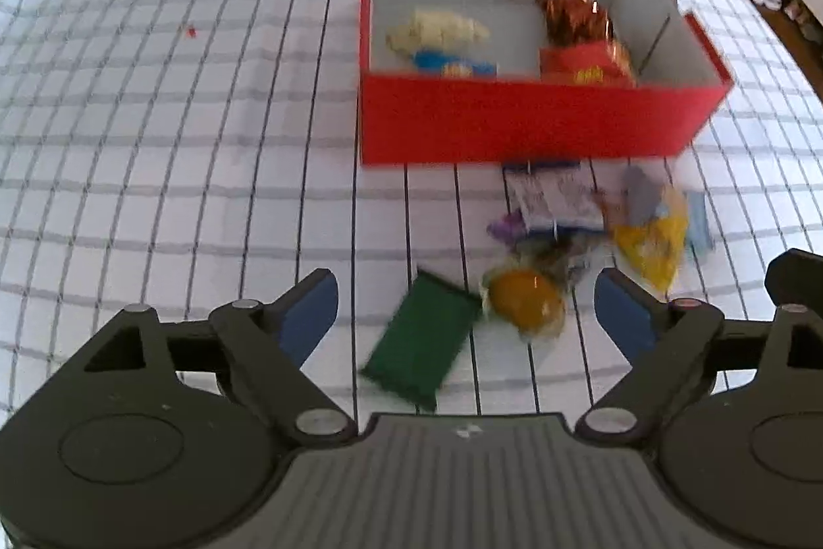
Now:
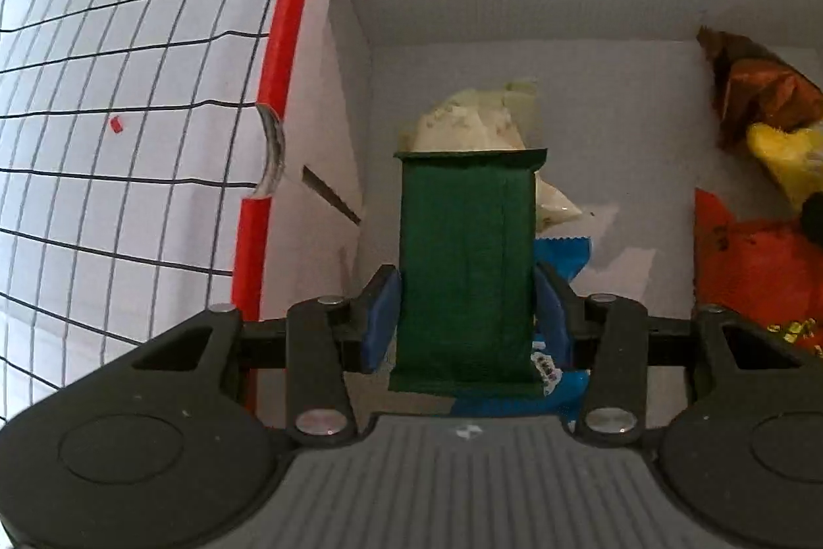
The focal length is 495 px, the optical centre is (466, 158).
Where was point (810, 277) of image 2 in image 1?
[596, 57]
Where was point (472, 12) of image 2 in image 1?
out of view
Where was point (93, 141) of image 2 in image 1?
[167, 43]
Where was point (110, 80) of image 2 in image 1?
[181, 10]
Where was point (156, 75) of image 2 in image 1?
[221, 8]
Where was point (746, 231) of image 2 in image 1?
[562, 49]
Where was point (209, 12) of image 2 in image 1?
out of view
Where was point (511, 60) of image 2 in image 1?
[440, 8]
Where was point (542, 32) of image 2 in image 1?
out of view
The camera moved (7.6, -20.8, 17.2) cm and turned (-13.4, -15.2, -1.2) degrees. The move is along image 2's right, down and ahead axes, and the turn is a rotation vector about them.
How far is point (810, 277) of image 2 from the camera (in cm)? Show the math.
Same point in image 1: (596, 57)
Lens distortion: too large to triangulate
Depth: about 14.8 cm
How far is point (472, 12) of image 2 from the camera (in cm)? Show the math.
Same point in image 1: out of view, so can't triangulate
Depth: about 23.6 cm
